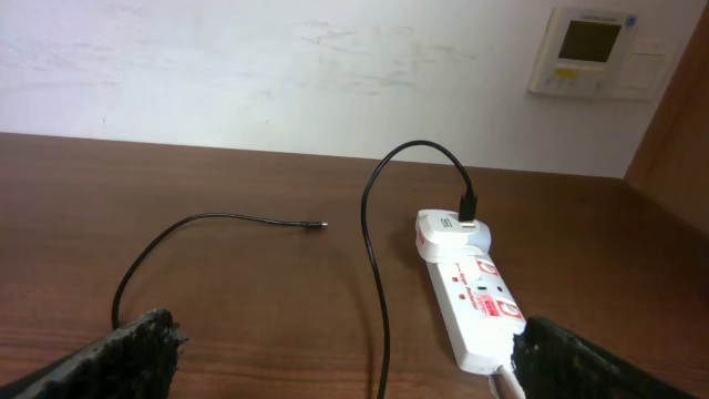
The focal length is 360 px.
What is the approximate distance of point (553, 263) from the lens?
1.386 feet

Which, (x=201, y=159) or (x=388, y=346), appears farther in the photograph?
(x=201, y=159)

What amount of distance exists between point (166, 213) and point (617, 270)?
54.4 cm

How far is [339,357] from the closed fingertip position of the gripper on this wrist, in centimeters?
21.1

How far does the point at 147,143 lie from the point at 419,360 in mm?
553

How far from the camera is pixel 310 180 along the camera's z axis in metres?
0.548

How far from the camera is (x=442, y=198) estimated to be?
53.6cm

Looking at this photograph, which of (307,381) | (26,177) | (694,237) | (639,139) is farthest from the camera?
(639,139)

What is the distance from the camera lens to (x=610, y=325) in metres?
0.344

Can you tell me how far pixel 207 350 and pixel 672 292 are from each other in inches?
19.10

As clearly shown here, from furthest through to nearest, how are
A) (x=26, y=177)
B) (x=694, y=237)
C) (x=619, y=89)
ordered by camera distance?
(x=619, y=89)
(x=694, y=237)
(x=26, y=177)

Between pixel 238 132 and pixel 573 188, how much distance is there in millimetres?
581

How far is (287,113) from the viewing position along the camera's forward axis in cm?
59.5

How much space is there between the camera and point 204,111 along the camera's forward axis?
58.6cm

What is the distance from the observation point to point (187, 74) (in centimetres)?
55.6

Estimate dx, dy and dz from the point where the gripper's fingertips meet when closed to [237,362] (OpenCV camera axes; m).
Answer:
(-0.086, 0.090, 0.177)

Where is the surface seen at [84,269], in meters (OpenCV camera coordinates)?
(-0.253, 0.068, 0.338)

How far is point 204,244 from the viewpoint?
1.281 feet

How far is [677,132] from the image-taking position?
57.5 cm

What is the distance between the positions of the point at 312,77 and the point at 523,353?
537 millimetres

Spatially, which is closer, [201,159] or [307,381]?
[307,381]

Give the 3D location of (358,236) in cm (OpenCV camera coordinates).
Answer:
(0.8, 4.6, 43.1)

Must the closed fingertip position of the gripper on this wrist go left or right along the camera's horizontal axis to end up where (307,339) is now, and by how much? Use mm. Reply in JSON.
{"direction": "left", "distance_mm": 36}

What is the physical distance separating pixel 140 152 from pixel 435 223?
0.485 m

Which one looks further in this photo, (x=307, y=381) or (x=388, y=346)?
(x=388, y=346)

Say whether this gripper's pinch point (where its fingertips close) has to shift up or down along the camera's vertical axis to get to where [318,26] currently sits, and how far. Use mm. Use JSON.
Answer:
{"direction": "up", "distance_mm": 290}

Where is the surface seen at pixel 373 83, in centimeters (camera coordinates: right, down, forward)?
(3.6, -18.4, 57.6)
